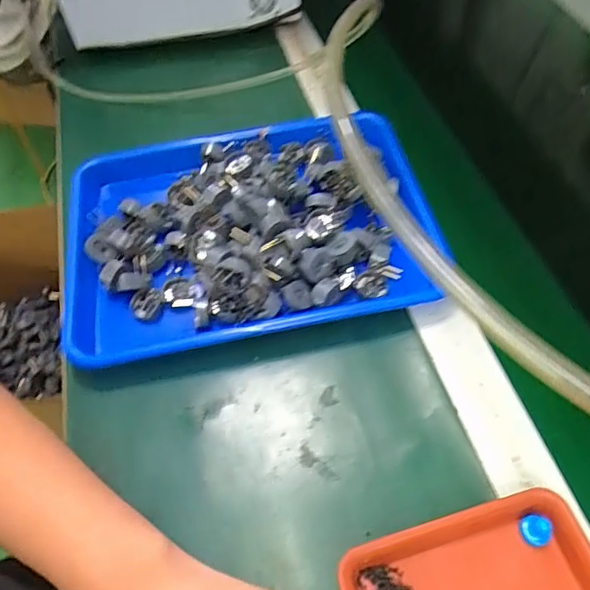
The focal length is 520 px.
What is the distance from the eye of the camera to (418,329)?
450 millimetres

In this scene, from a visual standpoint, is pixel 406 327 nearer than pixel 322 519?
No

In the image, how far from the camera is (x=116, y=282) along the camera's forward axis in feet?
1.512

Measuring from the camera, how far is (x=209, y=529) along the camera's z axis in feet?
1.203

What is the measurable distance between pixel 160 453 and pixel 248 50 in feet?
1.808

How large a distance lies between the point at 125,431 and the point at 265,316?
14.2 centimetres

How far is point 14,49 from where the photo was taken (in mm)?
1143

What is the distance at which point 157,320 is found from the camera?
0.454m

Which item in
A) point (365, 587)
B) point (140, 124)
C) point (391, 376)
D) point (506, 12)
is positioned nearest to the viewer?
point (365, 587)

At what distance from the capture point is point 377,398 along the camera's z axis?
41.1 cm

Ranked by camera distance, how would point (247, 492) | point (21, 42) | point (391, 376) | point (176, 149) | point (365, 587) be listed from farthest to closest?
point (21, 42) → point (176, 149) → point (391, 376) → point (247, 492) → point (365, 587)

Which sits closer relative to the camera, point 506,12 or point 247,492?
point 247,492

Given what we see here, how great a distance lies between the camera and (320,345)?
44.2 centimetres

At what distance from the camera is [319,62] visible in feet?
1.933

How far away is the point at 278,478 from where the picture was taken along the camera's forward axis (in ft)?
1.247

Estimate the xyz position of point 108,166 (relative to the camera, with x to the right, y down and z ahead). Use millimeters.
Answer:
(-200, -138, 561)

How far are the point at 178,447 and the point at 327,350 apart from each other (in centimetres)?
14.2

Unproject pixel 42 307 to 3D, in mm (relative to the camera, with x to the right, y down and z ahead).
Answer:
(-513, 26, 1061)

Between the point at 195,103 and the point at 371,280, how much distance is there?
350mm

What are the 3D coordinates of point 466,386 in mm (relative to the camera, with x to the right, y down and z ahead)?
(135, 72, 414)

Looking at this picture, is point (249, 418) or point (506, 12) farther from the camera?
point (506, 12)

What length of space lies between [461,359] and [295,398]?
5.56 inches

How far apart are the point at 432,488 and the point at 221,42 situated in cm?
62.0
